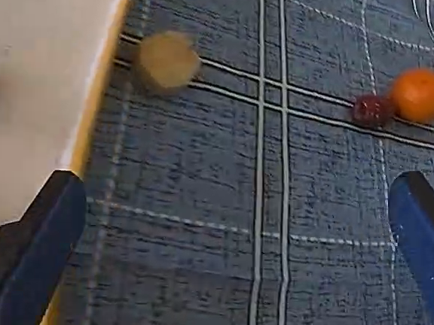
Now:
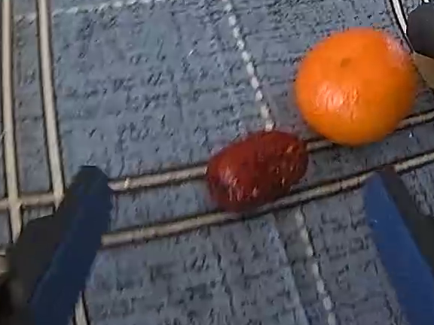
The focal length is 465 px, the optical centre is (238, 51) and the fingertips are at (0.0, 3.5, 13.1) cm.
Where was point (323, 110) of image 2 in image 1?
[406, 99]
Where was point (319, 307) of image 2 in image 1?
[383, 184]
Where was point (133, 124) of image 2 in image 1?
[320, 70]
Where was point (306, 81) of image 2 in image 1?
[400, 84]
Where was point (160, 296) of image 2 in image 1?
[321, 148]
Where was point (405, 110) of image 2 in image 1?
[433, 120]
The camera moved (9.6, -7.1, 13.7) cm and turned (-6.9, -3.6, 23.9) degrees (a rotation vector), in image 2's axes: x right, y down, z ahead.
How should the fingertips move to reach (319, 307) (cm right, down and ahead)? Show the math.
In image 1: (383, 184)
Lens distortion: too large to triangulate
Depth ≈ 12.0 cm
Right of the camera ≈ 2.4 cm
Down from the camera ≈ 7.5 cm
From the fingertips = (right, down, depth) - fingertips = (2.4, 7.5, 12.0) - (0.0, 3.5, 13.1) = (2.4, 4.0, -1.1) cm
If I closed now, would that point be between the fingertips? no
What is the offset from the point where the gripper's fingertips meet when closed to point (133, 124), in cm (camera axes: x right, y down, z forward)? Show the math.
In image 1: (320, 70)
Lens distortion: small
With the camera's turn undone = (320, 70) rotated by (6.9, 3.6, -23.9) degrees = (339, -26)
Disparity in x = 339 - 133 = 206 px
Pixels from centre = 339 - 238 = 101 px
Depth = (focal length * move right - pixels from centre * move ahead) / disparity = (465 * 9.6 - 101 * 13.7) / 206 = (4464 - 1383.7) / 206 = 3080.3 / 206 = 15.0 cm
Right of the camera = (x - centre x) * depth / focal length = (133 - 238) * 15.0 / 465 = -3.4 cm
Down from the camera = (y - centre y) * depth / focal length = (124 - 51) * 15.0 / 465 = 2.4 cm
From the fingertips = (right, down, depth) - fingertips = (-3.4, 2.4, 15.0) - (0.0, 3.5, 13.1) = (-3.4, -1.1, 1.9) cm
If I closed now, would that point be between the fingertips? no
